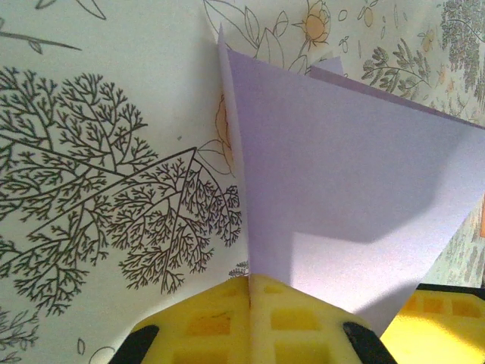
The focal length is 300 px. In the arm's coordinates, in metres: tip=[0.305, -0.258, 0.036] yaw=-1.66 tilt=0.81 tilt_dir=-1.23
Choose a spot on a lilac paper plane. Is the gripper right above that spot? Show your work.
Lilac paper plane: at (361, 180)
Going straight down, the gripper lands at: (213, 271)
Error right in the picture: about 0.048 m
Error up in the picture: about 0.031 m
Picture right, in the arm's axes = (cos(yaw), sin(yaw)) = (cos(-1.66), sin(-1.66)) = (-0.089, -0.996)
Picture up, in the arm's axes = (-sin(yaw), cos(yaw)) = (0.996, -0.089)
Move = error right * picture right + error up * picture up = 0.048 * (-0.089, -0.996) + 0.031 * (0.996, -0.089) = (0.027, -0.051) m
New position = tip + move = (0.305, -0.258) + (0.027, -0.051) = (0.332, -0.309) m
Distance to move = sqrt(0.027^2 + (-0.051)^2) = 0.058 m
Lined up (within 0.02 m)? 0.058 >= 0.02, so no
